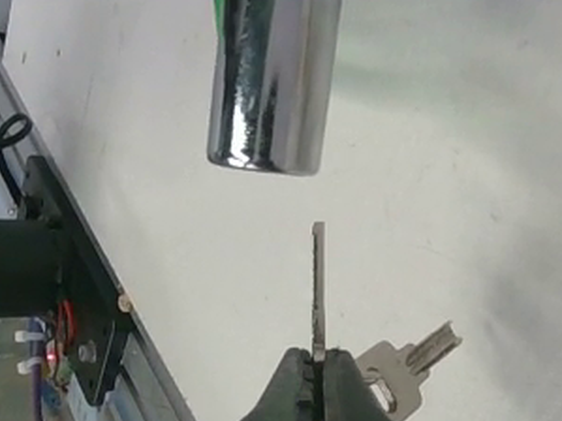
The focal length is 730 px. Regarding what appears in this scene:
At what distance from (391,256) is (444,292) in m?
0.025

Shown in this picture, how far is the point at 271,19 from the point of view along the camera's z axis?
12.8cm

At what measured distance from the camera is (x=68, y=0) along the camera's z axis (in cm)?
49.4

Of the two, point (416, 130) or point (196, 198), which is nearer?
point (416, 130)

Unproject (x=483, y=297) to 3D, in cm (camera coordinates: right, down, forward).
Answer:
(5.6, 2.4, 19.7)

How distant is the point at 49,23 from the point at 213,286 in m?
0.290

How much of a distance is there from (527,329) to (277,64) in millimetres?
101

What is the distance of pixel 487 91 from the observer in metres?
0.200

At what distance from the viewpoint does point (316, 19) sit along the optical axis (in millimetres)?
130

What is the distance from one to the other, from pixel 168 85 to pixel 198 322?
118 mm

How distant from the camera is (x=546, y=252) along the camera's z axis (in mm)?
181

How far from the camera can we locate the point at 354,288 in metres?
0.243

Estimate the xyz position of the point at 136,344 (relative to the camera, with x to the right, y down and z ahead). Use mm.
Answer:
(-78, 73, 398)

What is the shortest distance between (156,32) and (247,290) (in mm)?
153

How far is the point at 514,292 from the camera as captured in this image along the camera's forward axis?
18.8 centimetres

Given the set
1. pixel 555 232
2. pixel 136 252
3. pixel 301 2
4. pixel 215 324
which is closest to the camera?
pixel 301 2

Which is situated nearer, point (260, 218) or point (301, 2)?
point (301, 2)

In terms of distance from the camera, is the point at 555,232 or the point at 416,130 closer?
the point at 555,232

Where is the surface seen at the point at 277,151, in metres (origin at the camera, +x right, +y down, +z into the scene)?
(0.000, -0.010, 0.131)

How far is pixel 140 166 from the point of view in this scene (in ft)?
1.289

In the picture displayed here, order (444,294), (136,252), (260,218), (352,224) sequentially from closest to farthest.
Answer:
1. (444,294)
2. (352,224)
3. (260,218)
4. (136,252)

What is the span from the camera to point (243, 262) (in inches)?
11.90

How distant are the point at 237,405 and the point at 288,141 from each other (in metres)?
0.195
